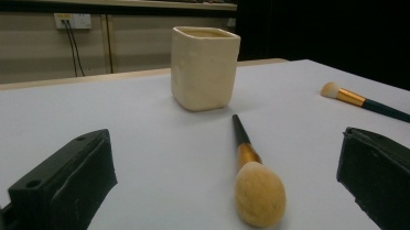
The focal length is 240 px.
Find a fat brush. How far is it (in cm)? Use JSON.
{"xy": [254, 181], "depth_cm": 18.5}
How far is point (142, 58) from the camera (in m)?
1.595
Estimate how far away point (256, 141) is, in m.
0.304
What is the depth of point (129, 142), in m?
0.277
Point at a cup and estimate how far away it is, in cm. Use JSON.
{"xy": [205, 67], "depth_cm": 32.1}
